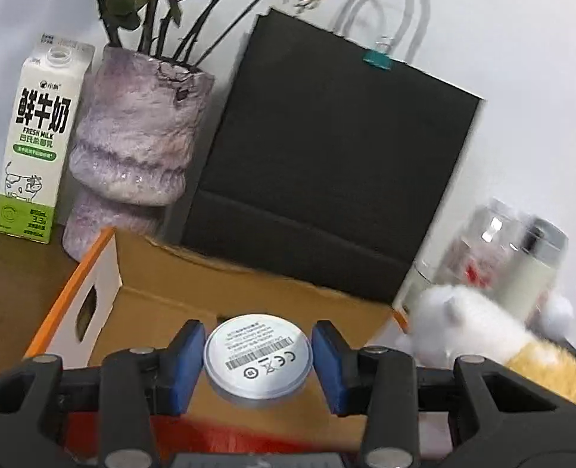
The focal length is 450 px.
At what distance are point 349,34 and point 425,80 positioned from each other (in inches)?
5.18

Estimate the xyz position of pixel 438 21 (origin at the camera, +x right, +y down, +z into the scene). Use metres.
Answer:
(0.202, -0.277, 0.515)

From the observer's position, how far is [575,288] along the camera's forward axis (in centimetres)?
69.9

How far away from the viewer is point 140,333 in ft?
1.313

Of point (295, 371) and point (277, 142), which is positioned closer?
point (295, 371)

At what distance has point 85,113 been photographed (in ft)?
1.404

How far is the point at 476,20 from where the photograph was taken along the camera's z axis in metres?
0.517

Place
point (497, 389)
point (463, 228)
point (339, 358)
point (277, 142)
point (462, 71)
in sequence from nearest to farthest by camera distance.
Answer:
point (497, 389)
point (339, 358)
point (277, 142)
point (462, 71)
point (463, 228)

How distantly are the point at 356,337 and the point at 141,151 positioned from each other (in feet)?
1.034

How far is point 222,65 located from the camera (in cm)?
51.0

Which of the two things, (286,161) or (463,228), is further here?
(463,228)

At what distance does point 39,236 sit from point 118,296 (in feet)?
0.448

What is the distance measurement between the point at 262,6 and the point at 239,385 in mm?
483

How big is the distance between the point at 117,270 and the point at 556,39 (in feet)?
2.210

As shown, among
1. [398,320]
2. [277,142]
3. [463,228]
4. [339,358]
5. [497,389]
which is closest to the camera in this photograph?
[497,389]

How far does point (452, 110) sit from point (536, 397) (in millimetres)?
420

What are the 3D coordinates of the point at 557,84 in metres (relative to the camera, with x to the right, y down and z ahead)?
(0.412, -0.222, 0.558)

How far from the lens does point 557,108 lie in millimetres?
572

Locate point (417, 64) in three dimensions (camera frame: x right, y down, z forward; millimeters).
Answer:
(171, -220, 534)

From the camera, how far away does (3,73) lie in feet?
1.575

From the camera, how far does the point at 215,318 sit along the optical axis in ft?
1.549

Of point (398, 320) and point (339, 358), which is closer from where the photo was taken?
point (339, 358)

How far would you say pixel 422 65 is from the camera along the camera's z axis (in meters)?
0.535
